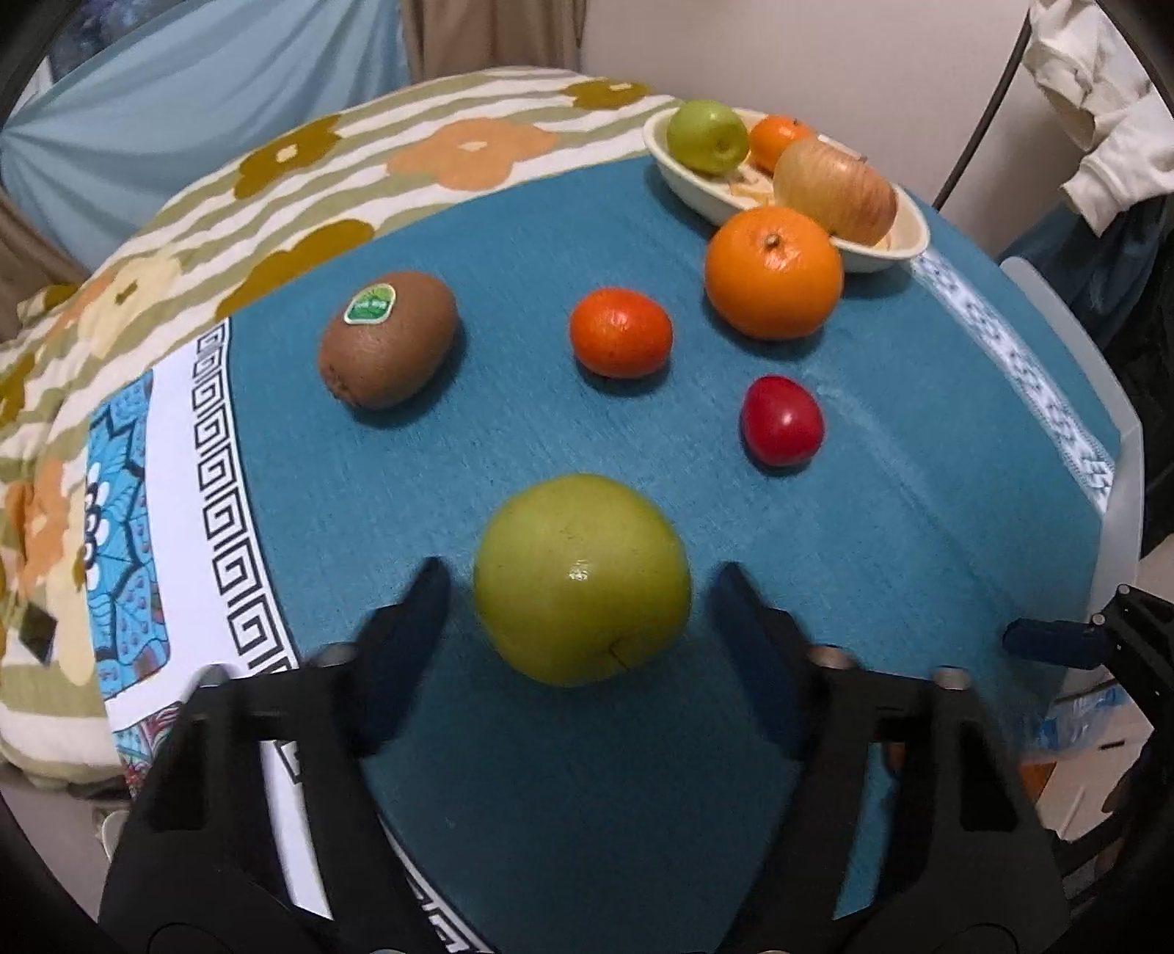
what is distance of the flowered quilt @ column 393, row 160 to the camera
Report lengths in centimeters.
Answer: 60.9
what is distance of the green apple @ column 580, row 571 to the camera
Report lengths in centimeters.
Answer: 9.2
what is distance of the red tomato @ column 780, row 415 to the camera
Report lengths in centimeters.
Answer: 14.3
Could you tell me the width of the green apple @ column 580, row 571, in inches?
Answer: 1.9
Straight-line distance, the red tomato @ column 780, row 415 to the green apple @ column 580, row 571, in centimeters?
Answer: 9.2
